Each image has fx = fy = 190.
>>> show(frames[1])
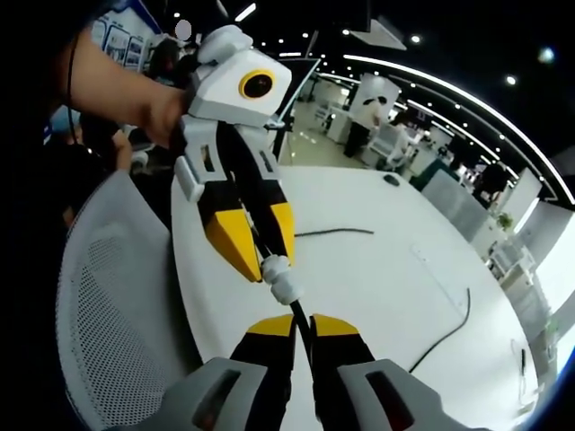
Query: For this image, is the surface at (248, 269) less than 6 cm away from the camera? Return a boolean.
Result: false
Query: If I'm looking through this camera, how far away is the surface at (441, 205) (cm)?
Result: around 87.6 cm
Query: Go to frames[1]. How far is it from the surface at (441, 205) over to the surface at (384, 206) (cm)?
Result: around 57.3 cm
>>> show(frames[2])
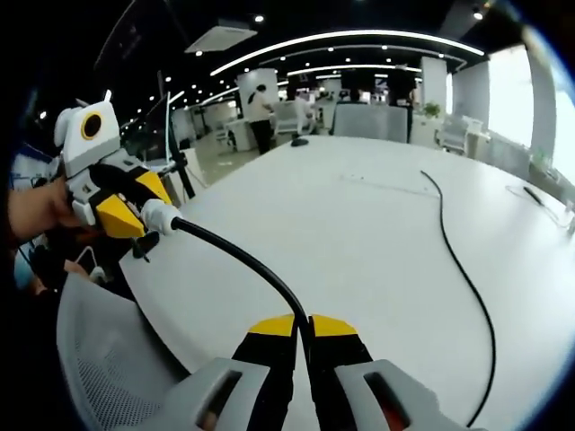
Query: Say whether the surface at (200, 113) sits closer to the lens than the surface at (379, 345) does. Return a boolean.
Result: false
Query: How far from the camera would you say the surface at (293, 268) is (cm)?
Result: around 30.4 cm
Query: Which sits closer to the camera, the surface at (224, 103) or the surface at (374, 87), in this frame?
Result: the surface at (374, 87)
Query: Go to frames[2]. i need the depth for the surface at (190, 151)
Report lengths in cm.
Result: around 168.0 cm
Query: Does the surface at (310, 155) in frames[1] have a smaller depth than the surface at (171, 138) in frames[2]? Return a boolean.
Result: false
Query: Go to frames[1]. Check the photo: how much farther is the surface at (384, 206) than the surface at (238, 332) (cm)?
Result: around 42.1 cm
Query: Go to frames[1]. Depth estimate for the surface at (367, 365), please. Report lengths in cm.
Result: around 4.9 cm
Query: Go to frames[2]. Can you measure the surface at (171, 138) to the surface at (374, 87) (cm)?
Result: around 317.5 cm
